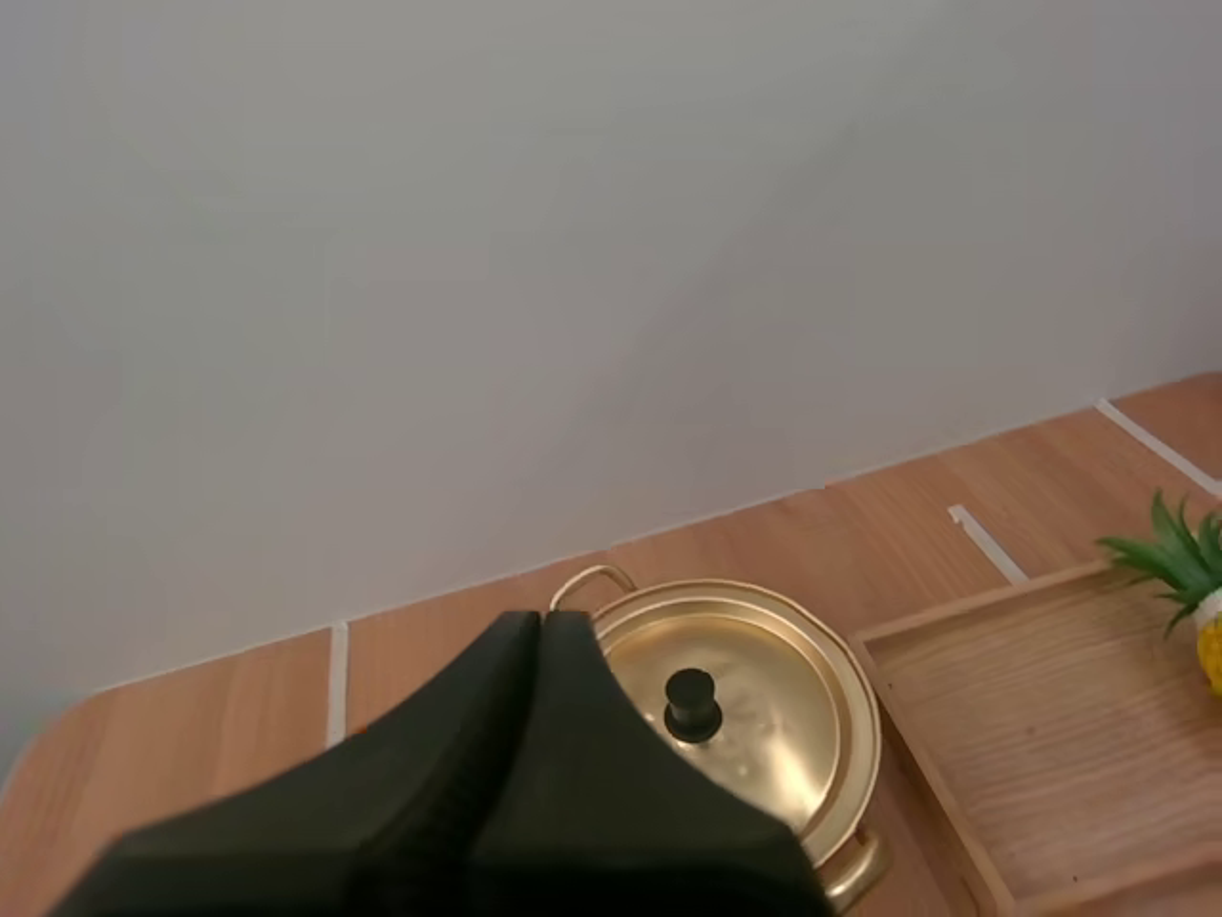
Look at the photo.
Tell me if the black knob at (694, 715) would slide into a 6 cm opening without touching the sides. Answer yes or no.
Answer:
Yes.
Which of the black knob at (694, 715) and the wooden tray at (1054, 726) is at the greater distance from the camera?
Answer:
The wooden tray.
